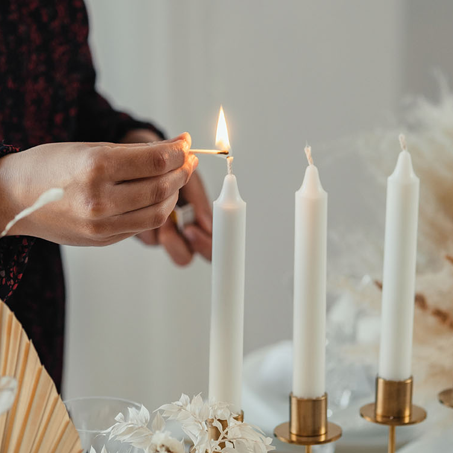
A straight line from the spot at (x=174, y=170) to the white taper candle at (x=228, y=295) would be 9.3 cm long.
A straight line from the spot at (x=313, y=365) to the spot at (x=233, y=254) would be 11.0 cm long.
The distance between the camera and the white taper candle at (x=228, y=295) comes out to 72.5 cm.
